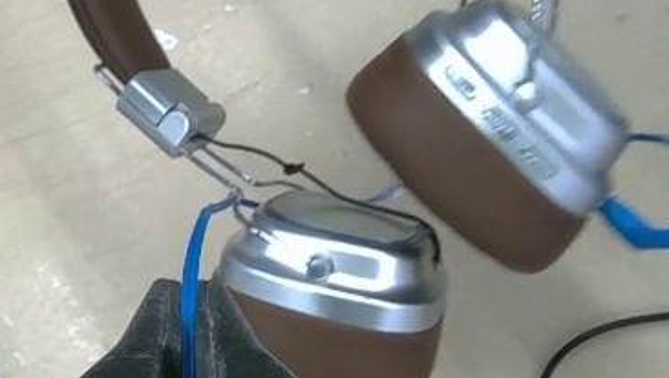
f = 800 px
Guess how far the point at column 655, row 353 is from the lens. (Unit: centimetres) 38.5 cm.
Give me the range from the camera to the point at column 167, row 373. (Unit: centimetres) 9.4 cm.
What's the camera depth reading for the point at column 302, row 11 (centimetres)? 42.9 cm.
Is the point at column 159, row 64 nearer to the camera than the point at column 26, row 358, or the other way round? The point at column 159, row 64.
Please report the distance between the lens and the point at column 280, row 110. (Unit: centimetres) 41.9 cm.
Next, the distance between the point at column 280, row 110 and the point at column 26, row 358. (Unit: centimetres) 19.0 cm.
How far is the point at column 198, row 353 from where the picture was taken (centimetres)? 10.3 cm.
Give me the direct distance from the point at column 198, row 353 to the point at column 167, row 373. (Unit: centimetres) 0.9 cm.
